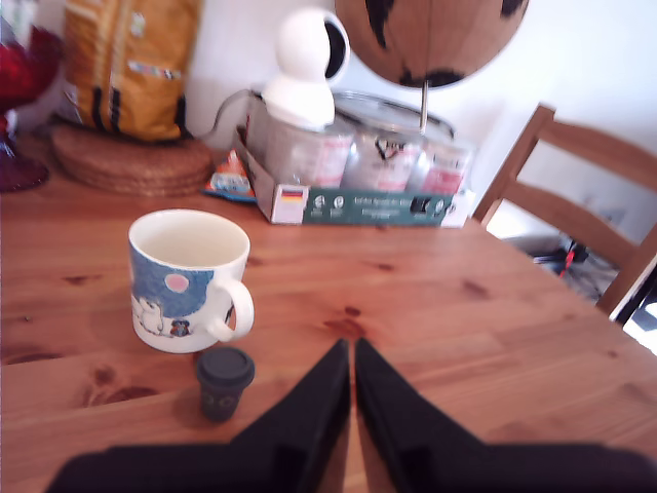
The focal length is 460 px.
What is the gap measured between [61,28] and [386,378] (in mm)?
629

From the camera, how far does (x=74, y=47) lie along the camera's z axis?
0.526m

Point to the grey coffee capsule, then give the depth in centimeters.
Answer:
(225, 381), 28.1 centimeters

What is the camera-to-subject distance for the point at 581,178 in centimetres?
125.8

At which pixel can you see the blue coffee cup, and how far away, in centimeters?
(189, 279), 30.5 centimeters

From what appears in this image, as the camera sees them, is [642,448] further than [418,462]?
Yes

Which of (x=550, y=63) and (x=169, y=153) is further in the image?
(x=550, y=63)

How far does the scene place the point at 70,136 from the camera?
55.7 centimetres

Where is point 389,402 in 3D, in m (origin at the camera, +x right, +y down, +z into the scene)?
(0.011, 0.031, 0.093)

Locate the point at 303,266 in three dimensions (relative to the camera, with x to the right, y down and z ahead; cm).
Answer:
(-3.1, 2.2, 49.5)

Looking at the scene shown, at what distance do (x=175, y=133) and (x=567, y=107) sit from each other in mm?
837

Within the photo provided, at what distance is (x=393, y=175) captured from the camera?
0.593 meters

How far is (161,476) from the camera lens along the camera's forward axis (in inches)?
2.13

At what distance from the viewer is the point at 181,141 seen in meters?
0.630

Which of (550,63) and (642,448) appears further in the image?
(550,63)

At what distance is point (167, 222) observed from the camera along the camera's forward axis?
0.358 metres

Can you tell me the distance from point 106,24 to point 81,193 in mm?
186

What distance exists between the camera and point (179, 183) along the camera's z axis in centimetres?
55.6

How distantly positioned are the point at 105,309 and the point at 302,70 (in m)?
0.316
